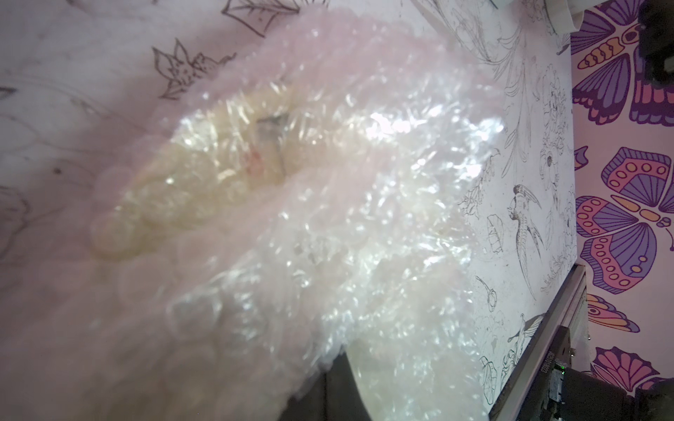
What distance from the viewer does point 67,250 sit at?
0.062 metres

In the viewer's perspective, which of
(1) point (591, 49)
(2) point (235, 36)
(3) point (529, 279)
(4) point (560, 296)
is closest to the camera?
(2) point (235, 36)

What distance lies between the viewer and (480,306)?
205 mm

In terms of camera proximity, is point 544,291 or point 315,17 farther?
point 544,291

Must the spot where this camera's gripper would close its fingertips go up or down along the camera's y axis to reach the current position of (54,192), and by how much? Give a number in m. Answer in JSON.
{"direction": "up", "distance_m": 0.054}

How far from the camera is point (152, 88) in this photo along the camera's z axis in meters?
0.072

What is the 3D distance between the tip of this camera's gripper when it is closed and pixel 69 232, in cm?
8.8

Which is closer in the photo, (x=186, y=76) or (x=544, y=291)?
(x=186, y=76)

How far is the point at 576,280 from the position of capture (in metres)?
0.439

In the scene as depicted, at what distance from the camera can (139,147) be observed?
0.069 metres

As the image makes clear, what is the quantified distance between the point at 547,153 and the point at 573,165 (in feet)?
0.572

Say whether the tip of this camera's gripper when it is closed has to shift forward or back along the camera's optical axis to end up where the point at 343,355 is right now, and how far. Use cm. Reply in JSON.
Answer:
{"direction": "back", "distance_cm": 1.8}

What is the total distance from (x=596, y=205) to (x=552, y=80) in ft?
0.940

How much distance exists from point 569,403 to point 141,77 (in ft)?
1.609

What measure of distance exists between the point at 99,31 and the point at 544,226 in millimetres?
448

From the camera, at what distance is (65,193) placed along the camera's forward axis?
0.062 metres

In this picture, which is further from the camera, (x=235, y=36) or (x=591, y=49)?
(x=591, y=49)

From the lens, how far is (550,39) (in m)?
0.330

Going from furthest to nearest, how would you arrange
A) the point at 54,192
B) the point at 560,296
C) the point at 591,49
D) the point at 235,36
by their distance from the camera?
the point at 591,49 > the point at 560,296 > the point at 235,36 > the point at 54,192

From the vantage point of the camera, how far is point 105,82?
0.216ft

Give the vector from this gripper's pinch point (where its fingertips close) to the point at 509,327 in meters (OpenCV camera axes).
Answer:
(0.193, 0.069, 0.153)

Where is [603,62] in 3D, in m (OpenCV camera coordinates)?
(0.491, -0.239, 0.418)

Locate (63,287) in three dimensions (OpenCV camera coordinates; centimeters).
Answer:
(-6.9, 2.0, 6.2)

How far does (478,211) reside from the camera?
20.2 cm

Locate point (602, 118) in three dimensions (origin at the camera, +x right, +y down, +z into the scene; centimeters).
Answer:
(50.6, -15.2, 43.3)

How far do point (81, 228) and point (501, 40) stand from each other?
32.5cm

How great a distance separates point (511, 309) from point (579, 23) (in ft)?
1.351
